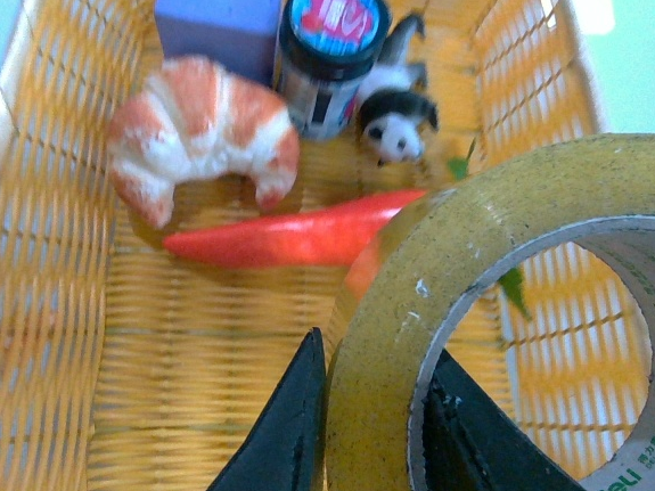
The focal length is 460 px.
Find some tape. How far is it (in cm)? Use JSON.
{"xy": [381, 313], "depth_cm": 7.9}
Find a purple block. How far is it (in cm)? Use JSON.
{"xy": [215, 9], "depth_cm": 23.0}
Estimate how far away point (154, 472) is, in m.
0.22
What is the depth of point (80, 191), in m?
0.23
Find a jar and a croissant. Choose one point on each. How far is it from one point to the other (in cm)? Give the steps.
Jar: pixel (326, 39), depth ≈ 21.4 cm
Croissant: pixel (204, 130), depth ≈ 22.0 cm
Difference across the image ≈ 7.2 cm
Depth difference = 22.0 - 21.4 = 0.6 cm
Straight-line distance = √(difference across the image² + depth difference²) = √(7.2² + 0.6²) = 7.2 cm
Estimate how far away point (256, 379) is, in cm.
23.8
